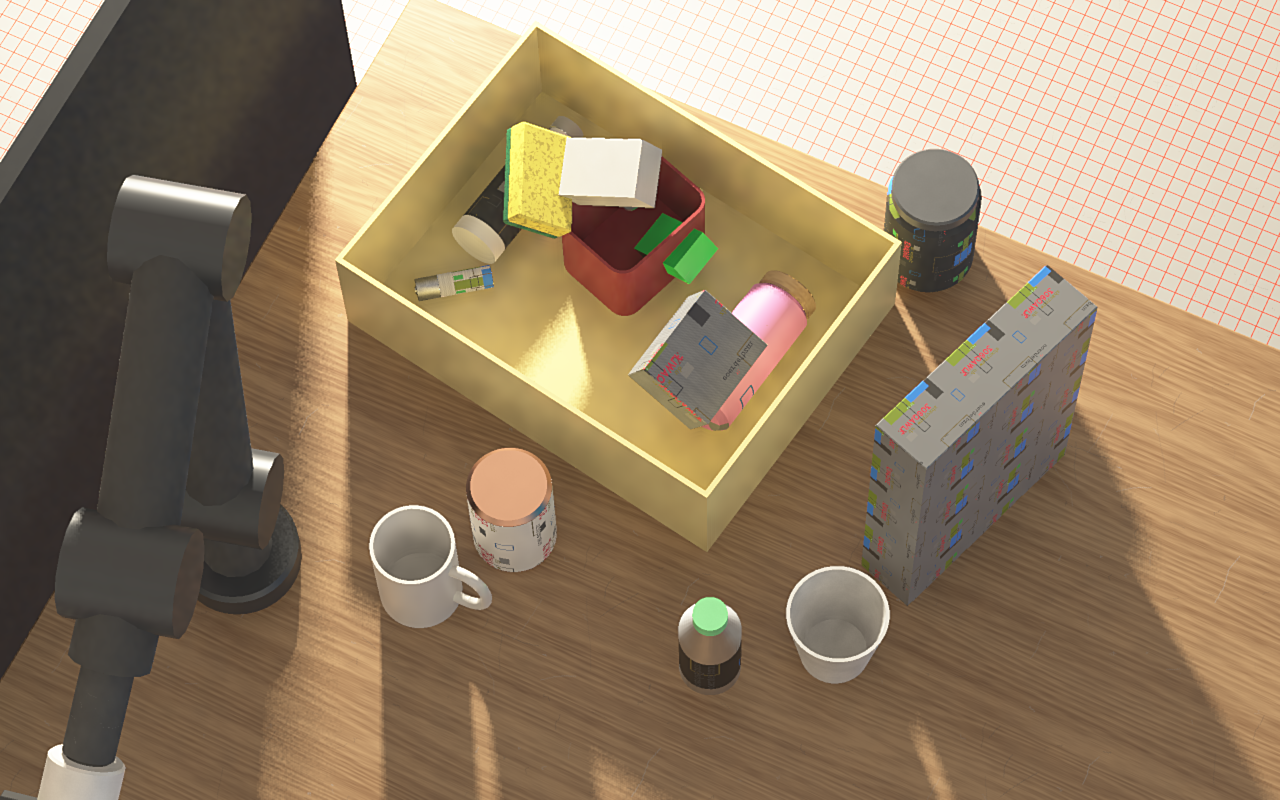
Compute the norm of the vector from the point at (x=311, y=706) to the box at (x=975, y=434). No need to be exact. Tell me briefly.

My estimate is 0.6 meters.

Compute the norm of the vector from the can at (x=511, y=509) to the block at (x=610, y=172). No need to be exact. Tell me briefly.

My estimate is 0.3 meters.

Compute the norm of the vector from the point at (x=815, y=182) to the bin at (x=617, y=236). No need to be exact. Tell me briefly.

My estimate is 0.2 meters.

